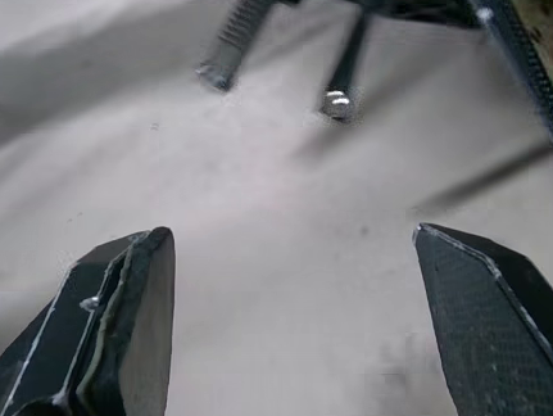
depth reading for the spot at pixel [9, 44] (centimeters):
30.2
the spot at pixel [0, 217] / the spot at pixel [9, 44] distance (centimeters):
12.6
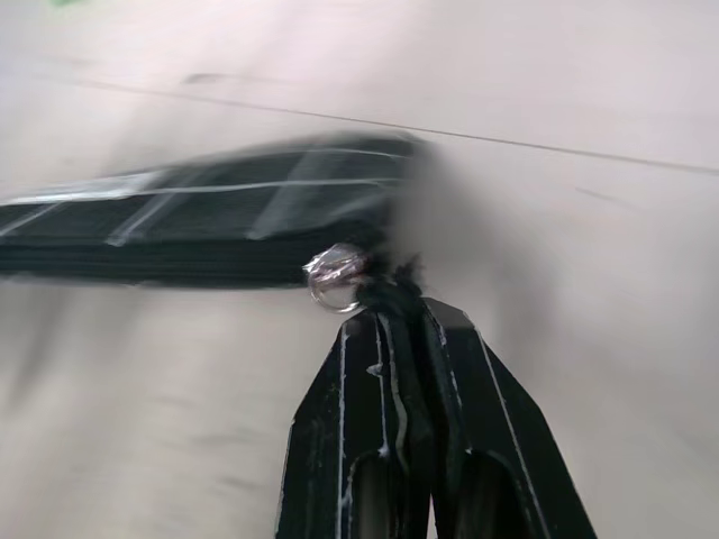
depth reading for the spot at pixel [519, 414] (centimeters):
6.2
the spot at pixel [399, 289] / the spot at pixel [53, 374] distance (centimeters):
21.0
